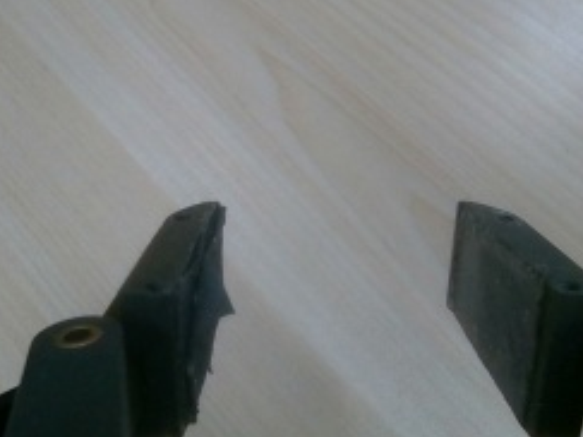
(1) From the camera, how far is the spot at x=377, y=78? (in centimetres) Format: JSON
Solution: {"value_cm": 22}
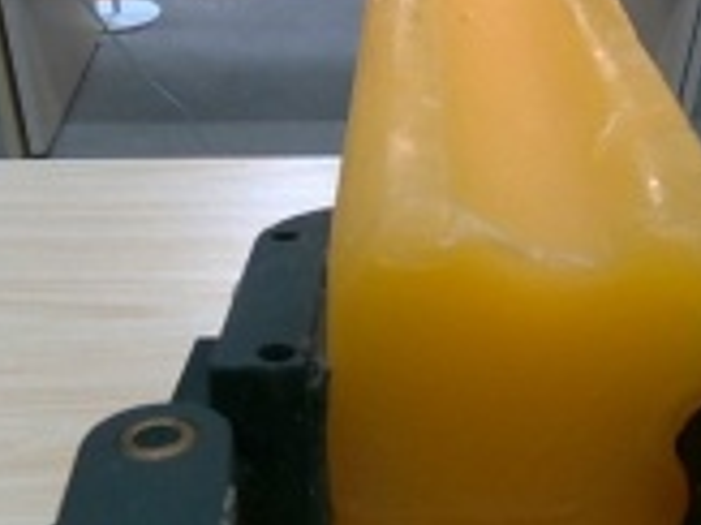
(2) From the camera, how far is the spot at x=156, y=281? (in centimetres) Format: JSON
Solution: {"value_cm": 36}
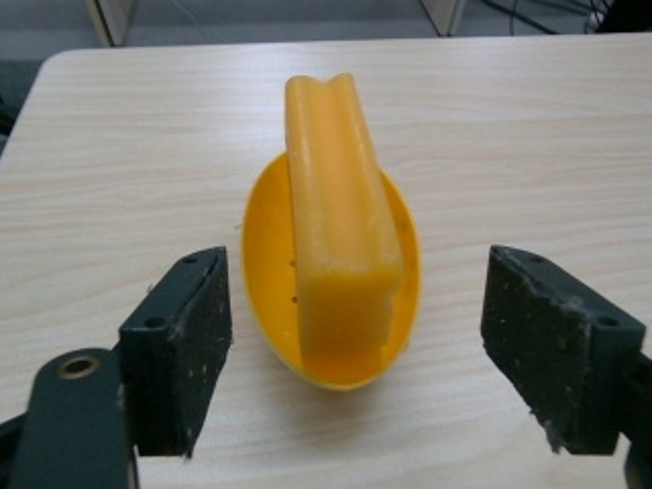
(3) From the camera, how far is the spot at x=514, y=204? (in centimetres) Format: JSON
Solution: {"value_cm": 29}
